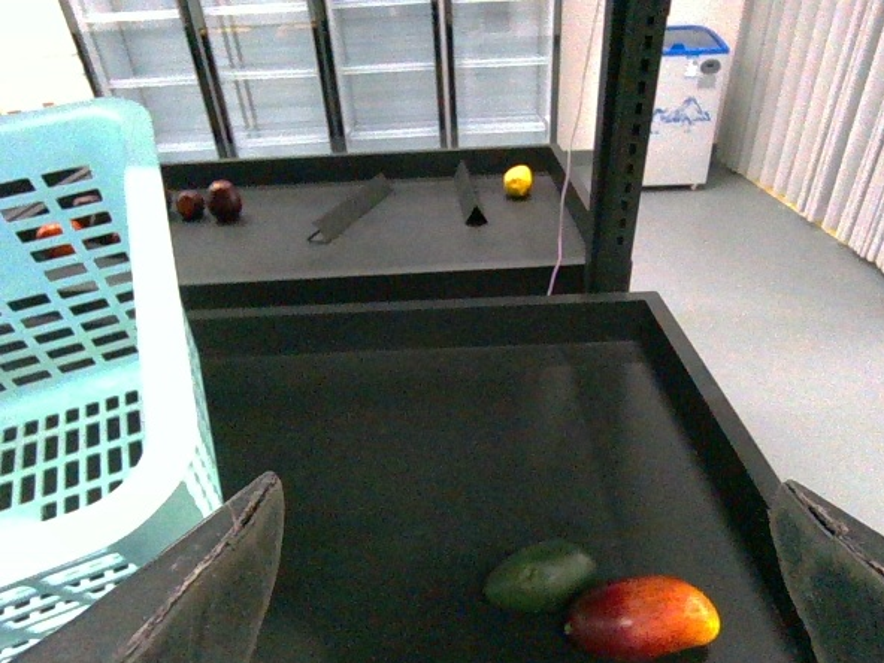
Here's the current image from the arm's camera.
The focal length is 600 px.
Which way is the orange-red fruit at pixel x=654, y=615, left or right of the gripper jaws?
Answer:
Right
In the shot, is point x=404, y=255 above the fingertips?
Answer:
Yes
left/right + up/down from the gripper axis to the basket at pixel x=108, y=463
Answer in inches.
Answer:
10 in left; 8 in down
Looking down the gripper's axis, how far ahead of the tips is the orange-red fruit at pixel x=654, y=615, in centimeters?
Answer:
23 cm
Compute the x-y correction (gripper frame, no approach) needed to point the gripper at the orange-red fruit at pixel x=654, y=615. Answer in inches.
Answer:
5 in right; 13 in down
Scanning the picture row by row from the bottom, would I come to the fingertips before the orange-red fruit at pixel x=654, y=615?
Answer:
No
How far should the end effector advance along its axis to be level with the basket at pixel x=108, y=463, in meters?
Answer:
0.24 m
